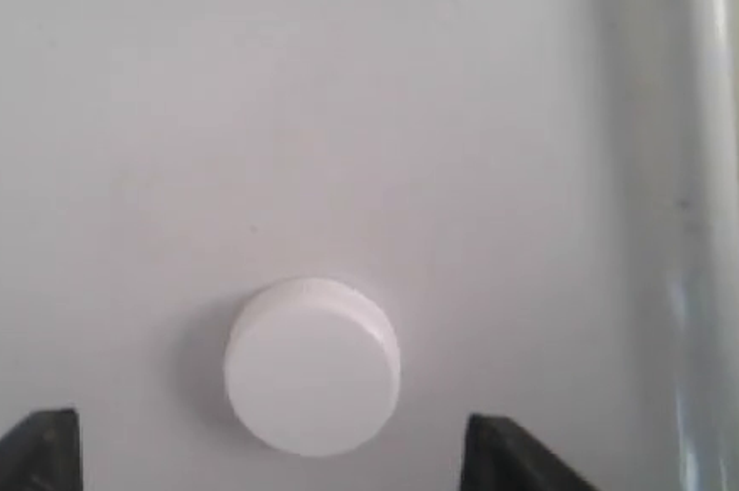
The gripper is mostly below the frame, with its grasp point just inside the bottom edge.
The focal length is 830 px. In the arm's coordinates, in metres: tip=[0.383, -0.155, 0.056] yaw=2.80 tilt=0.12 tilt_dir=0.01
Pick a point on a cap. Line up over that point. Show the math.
Cap: at (314, 366)
Going straight down, the gripper lands at: (312, 284)
Gap right in the picture ≈ 0.002 m
Gap up in the picture ≈ -0.016 m
Picture right, in the arm's axes = (cos(yaw), sin(yaw)) = (cos(2.80), sin(2.80)) = (-0.942, 0.335)
Picture up, in the arm's axes = (-sin(yaw), cos(yaw)) = (-0.335, -0.942)
Move = gap right * picture right + gap up * picture up = 0.002 * (-0.942, 0.335) + (-0.016) * (-0.335, -0.942) = (0.003, 0.016) m
New position = tip + move = (0.383, -0.155) + (0.003, 0.016) = (0.386, -0.139) m
Distance to move = sqrt(0.003^2 + 0.016^2) = 0.016 m
Lined up before moving (within 0.02 m)? 0.016 < 0.02, so yes
